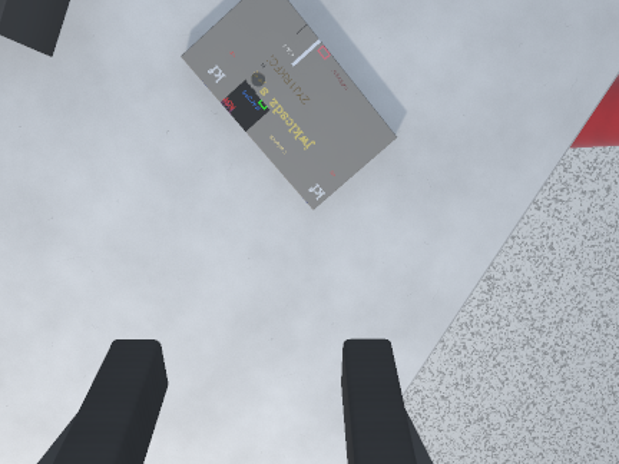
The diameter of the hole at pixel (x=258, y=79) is 0.8 cm.
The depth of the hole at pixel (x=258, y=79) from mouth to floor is 0.7 cm.
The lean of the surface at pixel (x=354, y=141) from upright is 90°.
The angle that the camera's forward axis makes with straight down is 8°.
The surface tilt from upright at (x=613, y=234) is 90°.
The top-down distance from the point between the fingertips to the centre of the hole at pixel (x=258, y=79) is 8.6 cm.
